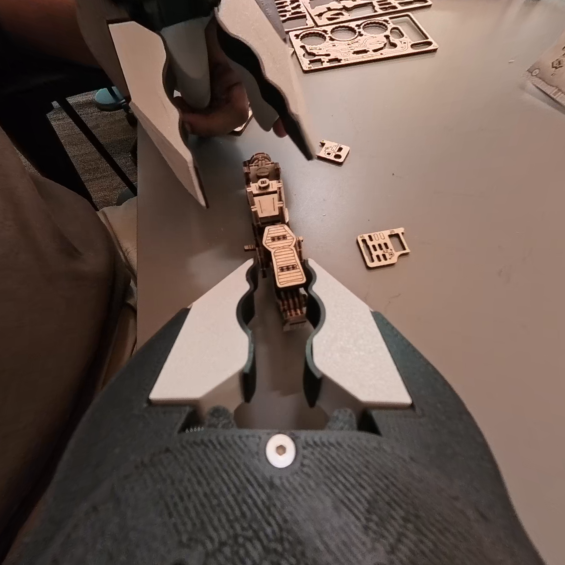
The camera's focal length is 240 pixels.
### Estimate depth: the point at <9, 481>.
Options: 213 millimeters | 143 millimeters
143 millimeters

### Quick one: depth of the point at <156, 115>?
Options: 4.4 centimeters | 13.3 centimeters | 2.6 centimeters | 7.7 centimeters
13.3 centimeters

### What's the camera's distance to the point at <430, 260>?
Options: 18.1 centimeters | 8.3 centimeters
18.1 centimeters

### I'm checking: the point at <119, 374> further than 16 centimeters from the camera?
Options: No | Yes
No

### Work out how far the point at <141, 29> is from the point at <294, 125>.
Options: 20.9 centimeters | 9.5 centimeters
9.5 centimeters

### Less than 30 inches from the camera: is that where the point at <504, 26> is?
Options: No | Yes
Yes

